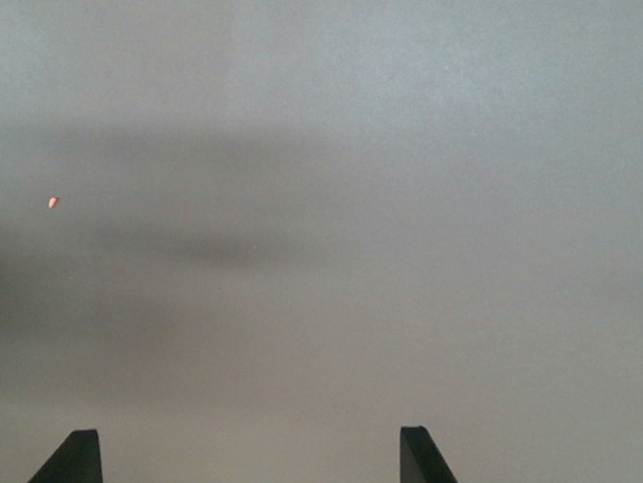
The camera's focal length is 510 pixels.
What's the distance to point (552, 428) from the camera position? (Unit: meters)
0.593
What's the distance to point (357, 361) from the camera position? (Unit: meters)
0.576
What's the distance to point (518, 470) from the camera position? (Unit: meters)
0.609
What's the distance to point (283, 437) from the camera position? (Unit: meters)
0.605
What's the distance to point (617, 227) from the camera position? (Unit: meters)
0.532
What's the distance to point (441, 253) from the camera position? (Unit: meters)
0.542
